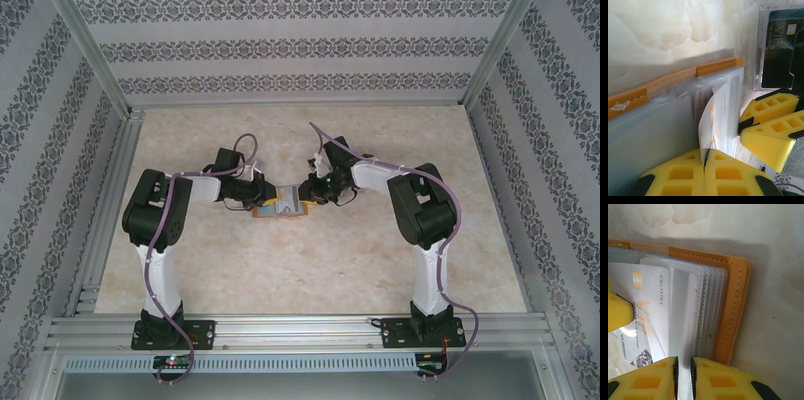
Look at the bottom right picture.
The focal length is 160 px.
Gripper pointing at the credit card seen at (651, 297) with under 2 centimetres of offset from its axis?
No.
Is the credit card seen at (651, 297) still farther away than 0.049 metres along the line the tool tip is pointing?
No.
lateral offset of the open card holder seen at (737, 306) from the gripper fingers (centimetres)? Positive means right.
+2.5
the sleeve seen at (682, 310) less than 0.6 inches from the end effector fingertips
No.
